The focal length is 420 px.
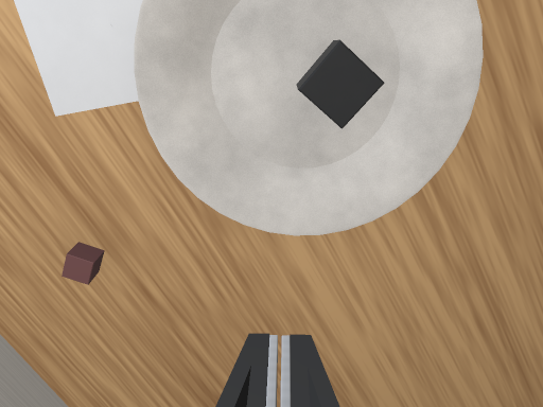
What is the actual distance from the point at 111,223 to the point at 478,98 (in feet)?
1.047

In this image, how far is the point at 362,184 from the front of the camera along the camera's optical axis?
0.335 meters

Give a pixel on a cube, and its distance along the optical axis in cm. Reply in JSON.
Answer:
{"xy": [339, 83], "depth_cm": 27.6}

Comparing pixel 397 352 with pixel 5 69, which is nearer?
pixel 5 69

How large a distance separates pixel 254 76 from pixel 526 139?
221mm

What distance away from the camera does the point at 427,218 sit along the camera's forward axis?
1.174 feet

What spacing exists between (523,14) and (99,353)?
0.471m

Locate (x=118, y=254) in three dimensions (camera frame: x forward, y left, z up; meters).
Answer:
(0.379, 0.139, -0.047)

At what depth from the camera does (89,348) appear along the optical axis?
41.8 centimetres

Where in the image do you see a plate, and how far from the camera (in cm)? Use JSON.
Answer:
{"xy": [274, 134], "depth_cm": 33.1}

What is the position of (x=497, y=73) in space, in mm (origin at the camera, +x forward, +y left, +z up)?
(314, -170, 98)

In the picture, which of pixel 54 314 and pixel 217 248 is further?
pixel 54 314

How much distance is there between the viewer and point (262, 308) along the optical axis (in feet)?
1.297

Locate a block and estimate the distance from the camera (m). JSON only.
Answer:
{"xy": [83, 263], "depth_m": 0.355}

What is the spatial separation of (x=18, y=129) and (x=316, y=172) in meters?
0.245

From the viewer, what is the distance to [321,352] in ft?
1.351

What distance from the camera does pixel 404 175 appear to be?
1.072 ft

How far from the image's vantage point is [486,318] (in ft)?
1.288

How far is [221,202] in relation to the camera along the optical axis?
1.101 feet

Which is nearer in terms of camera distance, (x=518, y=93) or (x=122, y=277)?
(x=518, y=93)
